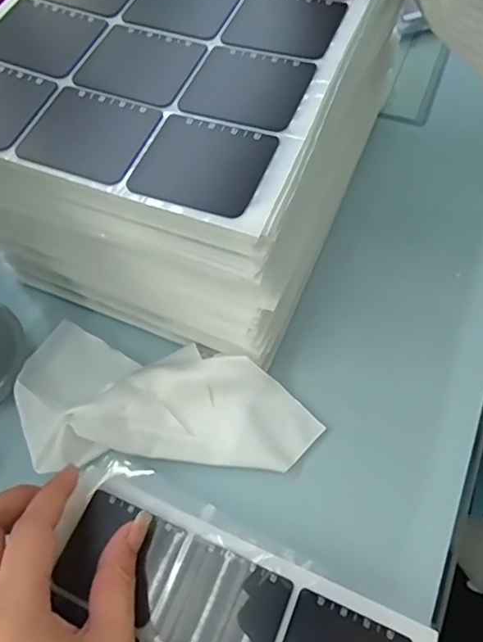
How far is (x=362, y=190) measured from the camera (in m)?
0.49

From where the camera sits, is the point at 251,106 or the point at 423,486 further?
the point at 423,486

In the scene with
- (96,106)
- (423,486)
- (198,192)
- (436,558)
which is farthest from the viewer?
(423,486)

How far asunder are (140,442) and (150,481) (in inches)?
0.94

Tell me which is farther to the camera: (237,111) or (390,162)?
(390,162)

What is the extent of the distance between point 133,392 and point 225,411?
56mm

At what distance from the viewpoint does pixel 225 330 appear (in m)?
0.32

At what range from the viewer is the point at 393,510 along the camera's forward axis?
0.33 m

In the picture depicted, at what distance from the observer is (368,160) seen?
487 millimetres

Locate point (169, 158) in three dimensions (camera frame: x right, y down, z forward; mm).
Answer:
(-33, -74, 250)

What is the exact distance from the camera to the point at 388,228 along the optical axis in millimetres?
502

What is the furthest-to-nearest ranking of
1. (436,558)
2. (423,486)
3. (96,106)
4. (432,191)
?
(432,191) → (423,486) → (436,558) → (96,106)

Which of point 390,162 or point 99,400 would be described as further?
point 390,162

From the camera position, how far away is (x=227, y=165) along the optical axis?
0.807 feet

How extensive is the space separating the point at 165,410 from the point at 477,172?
32.4cm

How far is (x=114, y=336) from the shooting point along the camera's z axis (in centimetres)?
37.8

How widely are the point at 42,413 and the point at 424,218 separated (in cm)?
35.4

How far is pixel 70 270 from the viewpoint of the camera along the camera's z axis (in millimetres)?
347

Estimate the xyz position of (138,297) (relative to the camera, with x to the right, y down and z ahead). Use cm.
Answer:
(-6.3, -1.5, 33.8)

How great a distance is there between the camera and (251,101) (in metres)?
0.26

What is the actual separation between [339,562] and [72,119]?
0.26m

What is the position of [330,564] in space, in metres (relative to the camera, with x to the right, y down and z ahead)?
(0.046, 0.126, 0.292)

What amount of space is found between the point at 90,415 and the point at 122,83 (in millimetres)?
179
